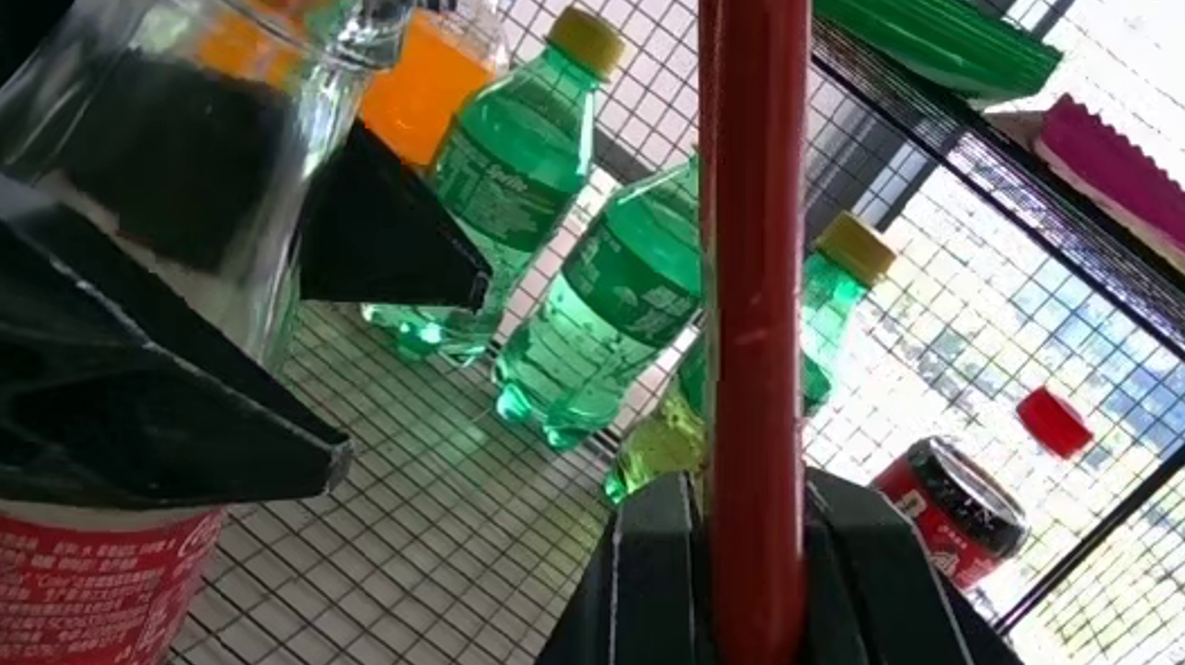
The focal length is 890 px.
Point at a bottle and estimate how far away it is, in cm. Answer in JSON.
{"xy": [625, 291], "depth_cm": 35.1}
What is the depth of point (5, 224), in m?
0.082
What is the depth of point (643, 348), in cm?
36.1
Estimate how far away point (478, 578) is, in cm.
29.5
